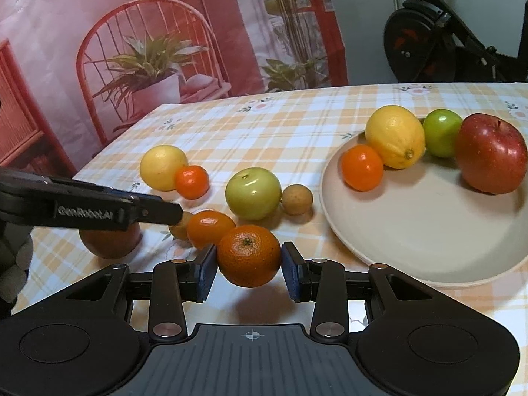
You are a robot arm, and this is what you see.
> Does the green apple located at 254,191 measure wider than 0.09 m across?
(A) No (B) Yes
A
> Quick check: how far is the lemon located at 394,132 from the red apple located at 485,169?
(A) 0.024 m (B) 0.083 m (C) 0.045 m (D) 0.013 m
B
